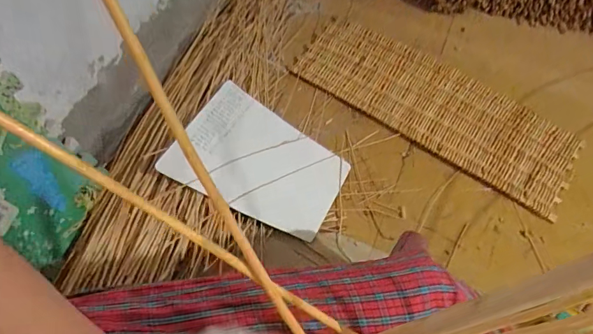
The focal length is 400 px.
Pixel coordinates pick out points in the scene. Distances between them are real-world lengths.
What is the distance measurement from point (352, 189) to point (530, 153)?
41.4 centimetres

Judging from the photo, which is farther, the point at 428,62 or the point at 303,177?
the point at 428,62

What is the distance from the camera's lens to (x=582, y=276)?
0.680ft

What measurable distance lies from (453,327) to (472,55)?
1.01 meters

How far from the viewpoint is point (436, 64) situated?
1.00 meters

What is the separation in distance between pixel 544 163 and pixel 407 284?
655mm

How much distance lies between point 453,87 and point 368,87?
20.2 centimetres

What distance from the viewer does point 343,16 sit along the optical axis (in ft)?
3.71

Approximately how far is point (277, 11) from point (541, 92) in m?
0.71

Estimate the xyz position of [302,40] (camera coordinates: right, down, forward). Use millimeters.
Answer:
(16, -344, 1082)

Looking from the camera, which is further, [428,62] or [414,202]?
[428,62]

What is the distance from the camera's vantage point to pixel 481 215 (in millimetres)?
856

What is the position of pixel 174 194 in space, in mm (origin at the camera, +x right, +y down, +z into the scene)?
(-233, 53, 760)

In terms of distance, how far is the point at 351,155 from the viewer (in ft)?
3.04

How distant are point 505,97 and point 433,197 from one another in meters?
0.32

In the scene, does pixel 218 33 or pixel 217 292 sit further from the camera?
pixel 218 33

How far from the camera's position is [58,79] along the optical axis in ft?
2.30

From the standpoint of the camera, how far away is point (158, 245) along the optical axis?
0.73 metres

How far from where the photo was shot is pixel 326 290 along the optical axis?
425 mm

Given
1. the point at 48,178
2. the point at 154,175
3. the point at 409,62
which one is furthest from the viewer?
the point at 409,62

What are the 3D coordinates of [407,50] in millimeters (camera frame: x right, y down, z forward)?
(282, -295, 1008)

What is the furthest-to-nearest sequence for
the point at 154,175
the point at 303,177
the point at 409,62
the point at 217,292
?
the point at 409,62
the point at 303,177
the point at 154,175
the point at 217,292

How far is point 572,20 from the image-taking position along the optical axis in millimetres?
1050
